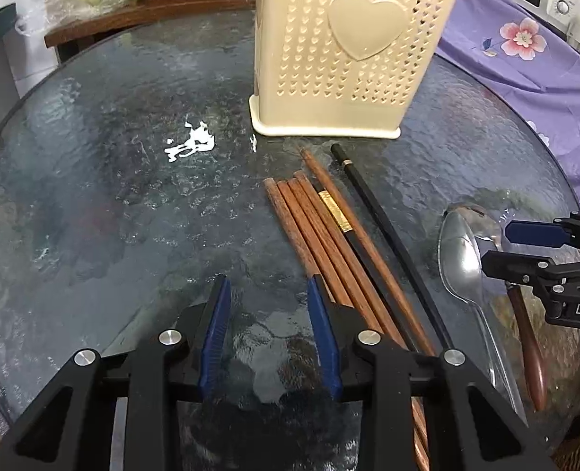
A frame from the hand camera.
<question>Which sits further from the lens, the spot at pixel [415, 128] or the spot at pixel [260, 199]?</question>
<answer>The spot at pixel [415, 128].</answer>
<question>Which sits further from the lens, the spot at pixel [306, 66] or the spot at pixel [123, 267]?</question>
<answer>The spot at pixel [306, 66].</answer>
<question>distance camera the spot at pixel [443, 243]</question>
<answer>16.5 centimeters.</answer>
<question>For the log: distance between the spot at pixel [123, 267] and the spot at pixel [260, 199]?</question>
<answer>9.3 centimeters.</answer>
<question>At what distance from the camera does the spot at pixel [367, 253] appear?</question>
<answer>16.1 centimeters.</answer>
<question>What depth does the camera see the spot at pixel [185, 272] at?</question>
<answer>14.7 centimeters.</answer>
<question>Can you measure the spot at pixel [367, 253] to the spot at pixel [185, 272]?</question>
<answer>10.0 centimeters.</answer>
